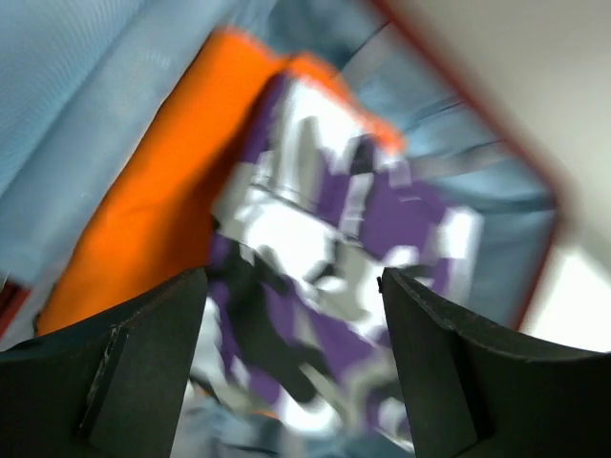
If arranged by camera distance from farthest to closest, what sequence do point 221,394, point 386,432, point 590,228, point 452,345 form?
point 590,228 → point 386,432 → point 221,394 → point 452,345

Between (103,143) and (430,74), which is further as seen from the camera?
(430,74)

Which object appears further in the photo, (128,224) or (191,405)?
(191,405)

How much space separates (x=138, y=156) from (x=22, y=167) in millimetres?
70

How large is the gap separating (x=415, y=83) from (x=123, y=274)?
327mm

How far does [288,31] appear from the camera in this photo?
358 millimetres

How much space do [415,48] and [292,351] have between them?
0.31 m

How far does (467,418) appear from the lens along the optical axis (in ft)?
0.23

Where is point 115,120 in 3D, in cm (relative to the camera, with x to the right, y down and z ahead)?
(-12.6, -7.4, 24.2)

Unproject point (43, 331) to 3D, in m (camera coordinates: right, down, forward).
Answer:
(-0.195, 0.072, 0.273)

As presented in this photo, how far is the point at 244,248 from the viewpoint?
10.36 inches

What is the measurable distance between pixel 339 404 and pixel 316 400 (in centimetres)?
2.6

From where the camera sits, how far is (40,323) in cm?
27.3

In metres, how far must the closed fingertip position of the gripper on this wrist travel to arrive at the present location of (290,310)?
0.14

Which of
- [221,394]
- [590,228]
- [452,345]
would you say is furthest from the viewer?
[590,228]

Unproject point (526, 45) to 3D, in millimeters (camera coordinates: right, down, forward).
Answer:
(218, -189, 369)

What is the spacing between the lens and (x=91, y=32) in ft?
0.66

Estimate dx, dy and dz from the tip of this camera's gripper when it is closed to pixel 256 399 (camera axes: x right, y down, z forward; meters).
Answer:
(-0.028, 0.090, 0.090)

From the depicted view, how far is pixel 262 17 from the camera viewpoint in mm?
333

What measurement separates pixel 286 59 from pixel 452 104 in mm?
183

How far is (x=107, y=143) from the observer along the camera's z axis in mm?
243

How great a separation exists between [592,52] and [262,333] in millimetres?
397

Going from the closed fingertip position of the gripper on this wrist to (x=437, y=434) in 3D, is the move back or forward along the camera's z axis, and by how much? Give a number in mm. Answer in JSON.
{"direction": "back", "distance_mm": 62}

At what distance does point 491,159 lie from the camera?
1.389 ft

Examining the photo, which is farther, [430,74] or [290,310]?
[430,74]

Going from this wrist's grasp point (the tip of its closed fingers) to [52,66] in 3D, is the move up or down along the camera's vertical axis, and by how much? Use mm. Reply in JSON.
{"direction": "up", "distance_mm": 104}

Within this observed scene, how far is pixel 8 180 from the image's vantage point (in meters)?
0.22
